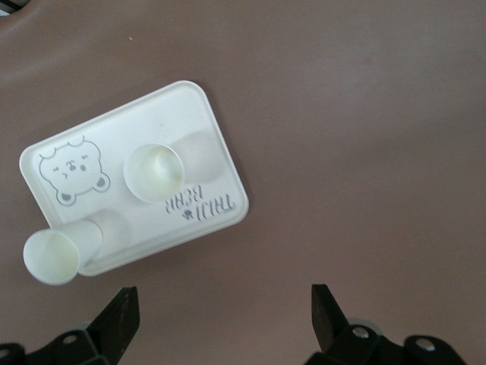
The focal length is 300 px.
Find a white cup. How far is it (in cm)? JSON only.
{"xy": [56, 251], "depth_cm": 38.1}
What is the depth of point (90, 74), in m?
0.426
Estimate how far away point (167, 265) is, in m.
0.478
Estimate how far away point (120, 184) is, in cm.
45.4
